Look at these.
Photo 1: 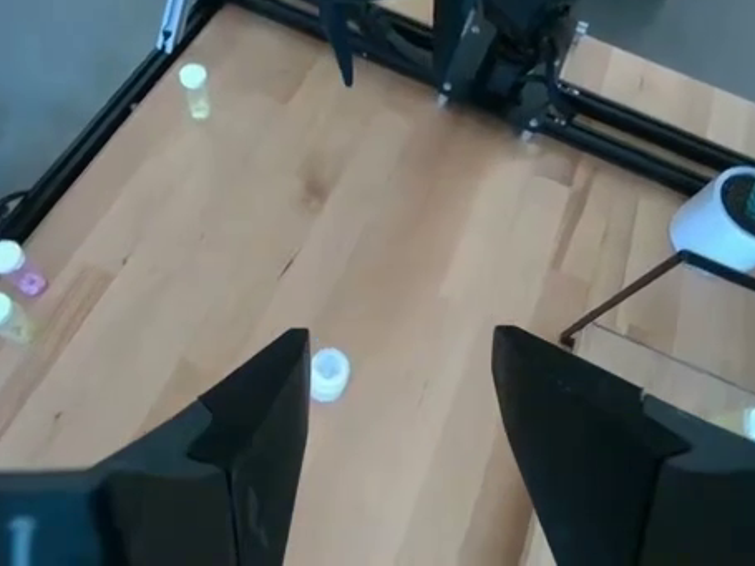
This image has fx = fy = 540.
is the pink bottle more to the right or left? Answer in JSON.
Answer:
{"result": "left"}
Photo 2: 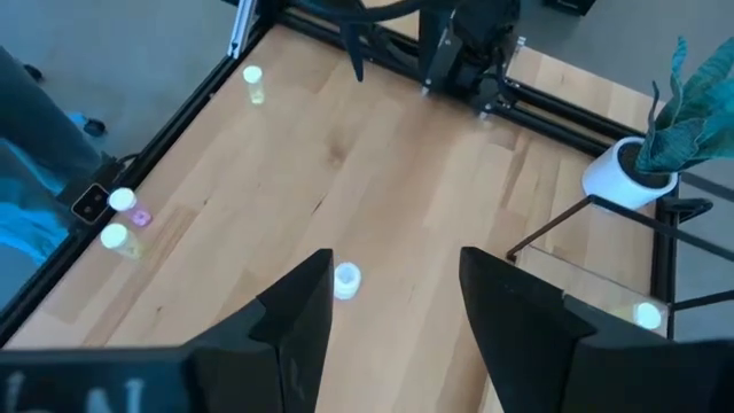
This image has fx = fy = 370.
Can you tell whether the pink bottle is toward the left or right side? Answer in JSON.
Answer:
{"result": "left"}
